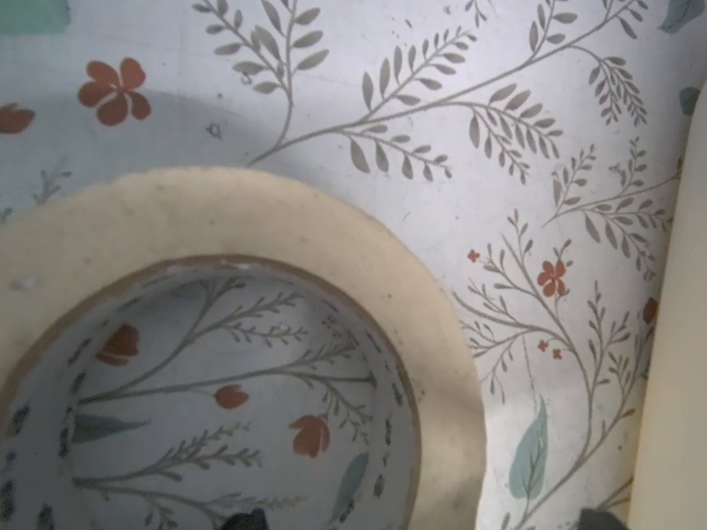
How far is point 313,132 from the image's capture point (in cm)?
13.4

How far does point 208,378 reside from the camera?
0.401 ft

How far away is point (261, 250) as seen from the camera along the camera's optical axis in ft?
0.306

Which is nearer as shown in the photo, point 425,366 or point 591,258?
point 425,366

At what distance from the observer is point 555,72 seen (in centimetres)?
15.5

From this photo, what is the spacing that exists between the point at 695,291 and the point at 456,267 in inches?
3.11

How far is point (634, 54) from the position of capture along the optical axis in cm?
16.4

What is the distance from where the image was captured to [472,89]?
0.483 feet

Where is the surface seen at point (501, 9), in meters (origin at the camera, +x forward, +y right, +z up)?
(0.152, 0.053, 0.085)

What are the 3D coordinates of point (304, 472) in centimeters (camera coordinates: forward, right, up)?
(12.5, -1.3, -5.6)

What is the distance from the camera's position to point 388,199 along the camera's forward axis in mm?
137

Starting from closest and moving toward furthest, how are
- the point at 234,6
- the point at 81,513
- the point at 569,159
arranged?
the point at 81,513, the point at 234,6, the point at 569,159

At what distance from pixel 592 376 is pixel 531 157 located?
7.8cm

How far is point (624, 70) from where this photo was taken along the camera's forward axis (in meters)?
0.162

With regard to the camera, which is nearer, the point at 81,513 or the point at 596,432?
the point at 81,513

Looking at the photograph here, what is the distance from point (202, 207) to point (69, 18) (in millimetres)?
70

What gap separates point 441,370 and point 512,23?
12.3 centimetres
